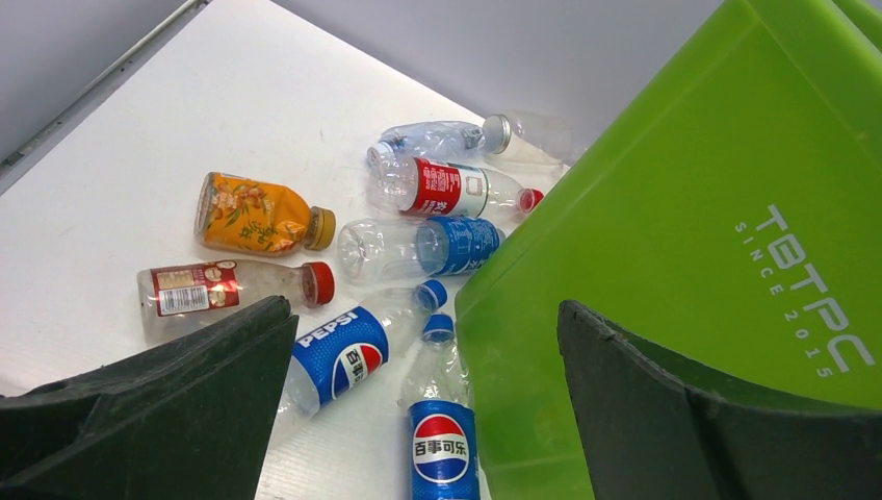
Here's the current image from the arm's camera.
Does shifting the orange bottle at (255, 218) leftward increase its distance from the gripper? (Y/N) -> Y
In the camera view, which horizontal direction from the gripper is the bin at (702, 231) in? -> Right
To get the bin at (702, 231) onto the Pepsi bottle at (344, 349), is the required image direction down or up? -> Down
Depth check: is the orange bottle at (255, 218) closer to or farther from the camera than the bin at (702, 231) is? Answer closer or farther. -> Farther
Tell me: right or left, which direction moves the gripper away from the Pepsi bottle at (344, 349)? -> Right
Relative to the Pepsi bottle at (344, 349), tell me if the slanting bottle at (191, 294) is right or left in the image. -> Left
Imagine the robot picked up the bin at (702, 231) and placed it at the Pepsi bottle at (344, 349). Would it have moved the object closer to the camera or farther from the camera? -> Farther
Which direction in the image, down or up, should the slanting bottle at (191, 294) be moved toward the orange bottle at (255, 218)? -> Up
